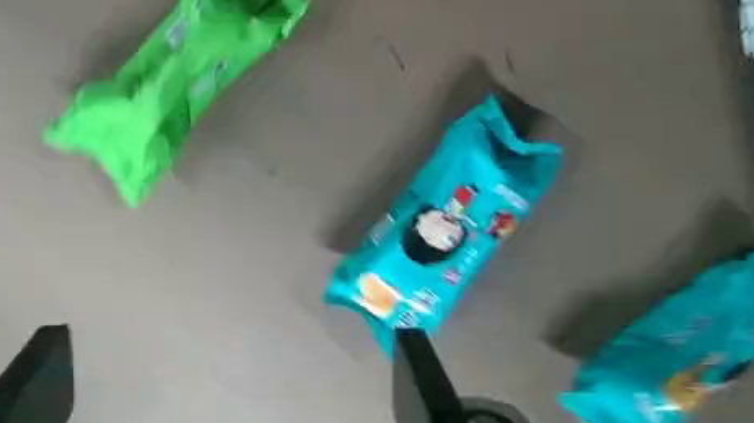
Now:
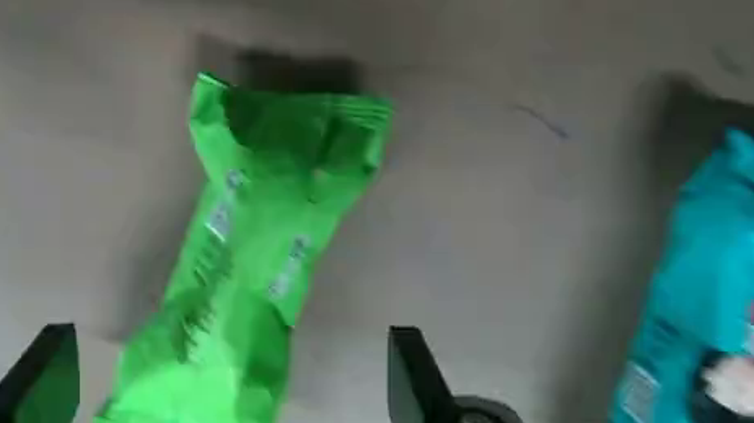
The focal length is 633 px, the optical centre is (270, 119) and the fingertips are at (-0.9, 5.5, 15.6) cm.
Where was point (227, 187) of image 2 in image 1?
[194, 7]
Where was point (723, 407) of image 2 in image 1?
[422, 238]
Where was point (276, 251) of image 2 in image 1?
[210, 57]
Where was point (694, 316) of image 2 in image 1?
[427, 188]
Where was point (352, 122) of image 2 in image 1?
[282, 3]
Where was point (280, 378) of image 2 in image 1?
[176, 147]
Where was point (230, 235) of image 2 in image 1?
[186, 36]
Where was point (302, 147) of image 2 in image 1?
[248, 3]
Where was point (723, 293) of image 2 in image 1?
[446, 178]
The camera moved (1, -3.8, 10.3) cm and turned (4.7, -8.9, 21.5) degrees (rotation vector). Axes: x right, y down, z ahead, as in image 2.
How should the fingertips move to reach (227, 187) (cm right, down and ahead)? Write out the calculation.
In image 1: (194, 7)
Lens distortion: small
Corrected for the turn = (194, 7) rotated by (-4.7, 8.9, -21.5) degrees = (265, 76)
Disparity in y = 76 - 187 = -111 px
Pixels from centre = 76 - 119 = -43 px
Depth = (focal length × move down - pixels from centre × move ahead) / disparity = (633 × (-3.8) - (-43) × 10.3) / (-111) = (-2405.4 - (-442.9)) / (-111) = -1962.5 / (-111) = 17.7 cm
Right of the camera = (x - centre x) × depth / focal length = (227 - 270) × 17.7 / 633 = -1.2 cm
Down from the camera = (y - centre y) × depth / focal length = (187 - 119) × 17.7 / 633 = 1.9 cm
From the fingertips = (right, down, depth) - fingertips = (-1.2, 1.9, 17.7) - (-0.9, 5.5, 15.6) = (-0.3, -3.6, 2.1) cm
Would closing now pinch that exact spot? no
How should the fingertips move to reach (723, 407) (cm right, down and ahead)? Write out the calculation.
In image 1: (422, 238)
Lens distortion: small
Corrected for the turn = (422, 238) rotated by (-4.7, 8.9, -21.5) degrees = (578, 212)
Disparity in y = 212 - 407 = -195 px
Pixels from centre = 212 - 119 = 93 px
Depth = (focal length × move down - pixels from centre × move ahead) / disparity = (633 × (-3.8) - 93 × 10.3) / (-195) = (-2405.4 - 957.9) / (-195) = -3363.3 / (-195) = 17.2 cm
Right of the camera ≈ 12.4 cm
Down from the camera ≈ 8.0 cm
From the fingertips = (right, down, depth) - fingertips = (12.4, 8.0, 17.2) - (-0.9, 5.5, 15.6) = (13.3, 2.5, 1.6) cm
Would closing now pinch that exact spot? no
